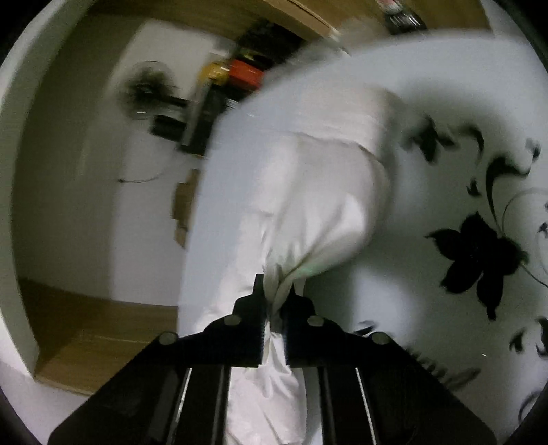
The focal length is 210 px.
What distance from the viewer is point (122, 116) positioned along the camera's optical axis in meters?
1.143

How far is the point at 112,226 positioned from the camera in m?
1.323

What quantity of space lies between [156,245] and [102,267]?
55.6 cm

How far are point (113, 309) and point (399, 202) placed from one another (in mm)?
2010

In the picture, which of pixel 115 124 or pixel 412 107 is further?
pixel 115 124

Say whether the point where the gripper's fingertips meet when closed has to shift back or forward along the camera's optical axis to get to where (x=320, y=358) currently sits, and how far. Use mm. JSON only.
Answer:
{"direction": "back", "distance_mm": 73}

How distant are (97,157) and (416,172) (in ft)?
5.930

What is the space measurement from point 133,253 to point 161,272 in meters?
0.323

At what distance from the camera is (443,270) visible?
0.089 metres

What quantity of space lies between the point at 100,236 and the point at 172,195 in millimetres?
724

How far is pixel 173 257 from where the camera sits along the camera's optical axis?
5.653ft

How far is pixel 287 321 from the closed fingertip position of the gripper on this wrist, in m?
0.053

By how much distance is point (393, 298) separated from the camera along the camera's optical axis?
11.4 centimetres

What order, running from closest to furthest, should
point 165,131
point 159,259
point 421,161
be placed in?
point 421,161
point 165,131
point 159,259

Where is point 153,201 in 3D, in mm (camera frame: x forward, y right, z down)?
(1498, -943, -193)

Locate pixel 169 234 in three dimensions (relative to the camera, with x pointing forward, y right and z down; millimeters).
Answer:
(1658, -868, 84)

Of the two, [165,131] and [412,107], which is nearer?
[412,107]

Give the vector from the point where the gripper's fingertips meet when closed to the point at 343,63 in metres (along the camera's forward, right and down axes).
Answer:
(0.043, 0.081, -0.219)

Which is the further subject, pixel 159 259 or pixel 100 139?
pixel 159 259

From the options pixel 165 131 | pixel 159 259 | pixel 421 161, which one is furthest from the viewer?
pixel 159 259

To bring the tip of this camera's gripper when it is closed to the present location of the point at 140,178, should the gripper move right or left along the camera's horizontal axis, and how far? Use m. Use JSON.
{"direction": "left", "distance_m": 1.015}

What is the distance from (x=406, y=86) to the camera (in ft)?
0.372

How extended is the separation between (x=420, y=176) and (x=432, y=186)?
0.43 inches

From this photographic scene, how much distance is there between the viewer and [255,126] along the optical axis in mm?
321

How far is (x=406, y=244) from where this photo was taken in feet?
0.372

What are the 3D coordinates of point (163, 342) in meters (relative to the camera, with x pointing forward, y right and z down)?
(0.060, -0.039, 0.043)

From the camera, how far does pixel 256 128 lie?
317mm
